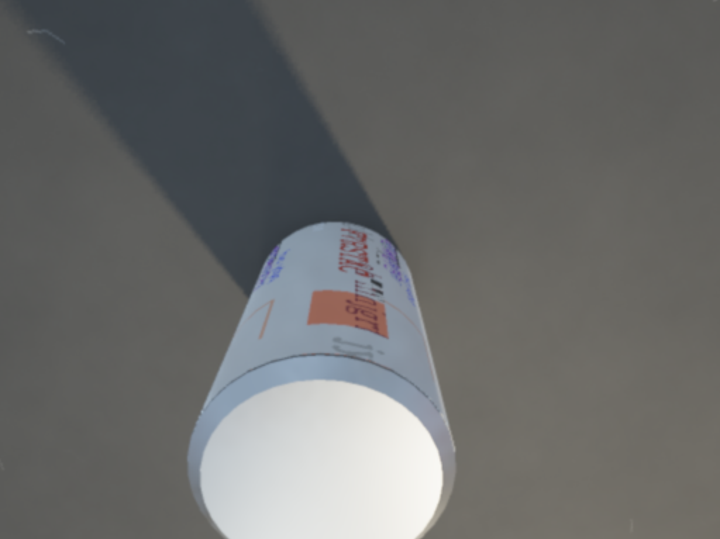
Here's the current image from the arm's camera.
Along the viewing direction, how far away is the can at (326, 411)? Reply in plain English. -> That's 13.3 centimeters.
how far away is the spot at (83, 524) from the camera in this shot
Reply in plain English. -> Around 29.7 centimeters.
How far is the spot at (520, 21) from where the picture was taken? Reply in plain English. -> Somewhere near 21.9 centimeters.
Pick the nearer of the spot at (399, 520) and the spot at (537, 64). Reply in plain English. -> The spot at (399, 520).
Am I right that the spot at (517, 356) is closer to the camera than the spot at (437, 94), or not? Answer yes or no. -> no
